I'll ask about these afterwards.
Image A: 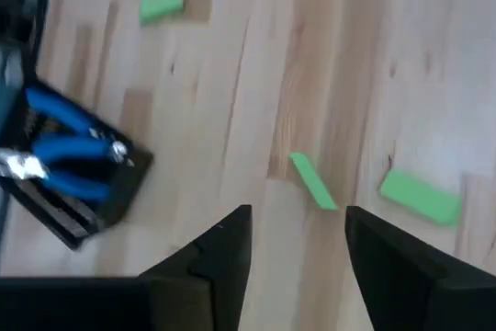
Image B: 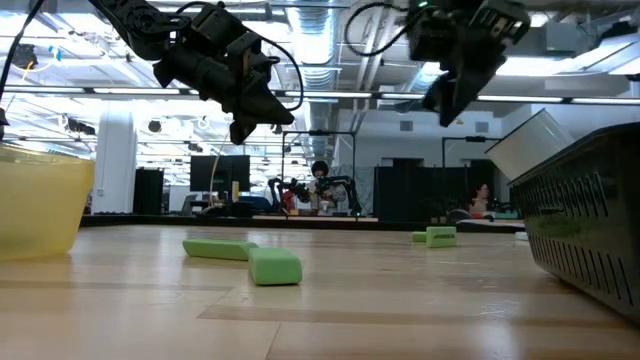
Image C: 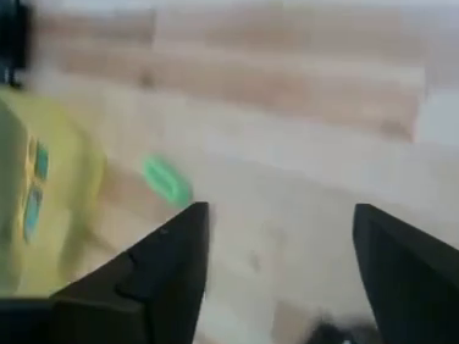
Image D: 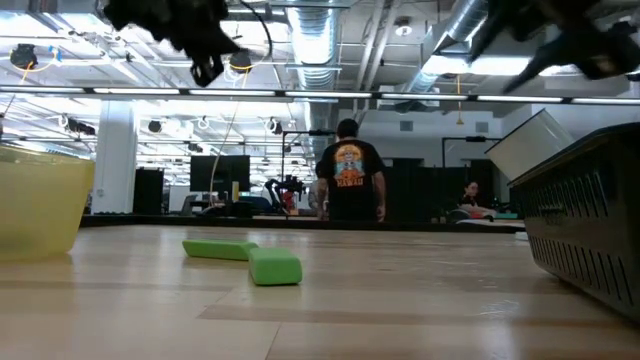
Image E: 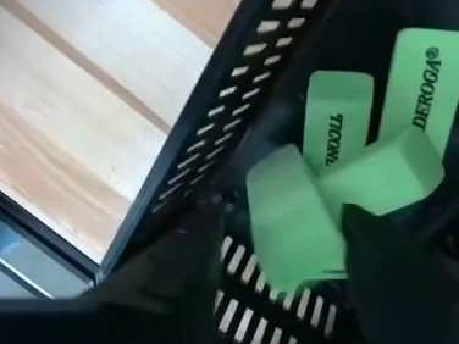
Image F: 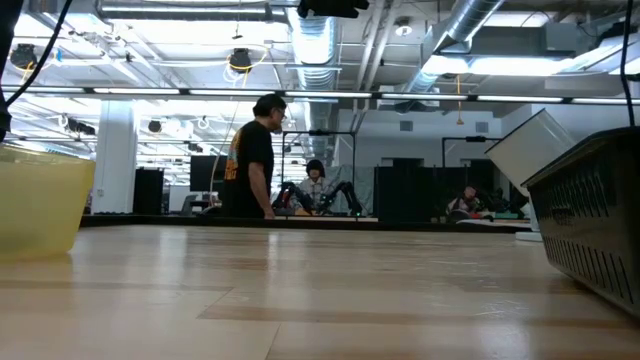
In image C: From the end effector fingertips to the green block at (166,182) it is 0.27 metres.
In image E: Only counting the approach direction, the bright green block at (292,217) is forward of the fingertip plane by 0.01 metres.
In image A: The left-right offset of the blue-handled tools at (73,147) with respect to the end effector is 0.20 metres to the left.
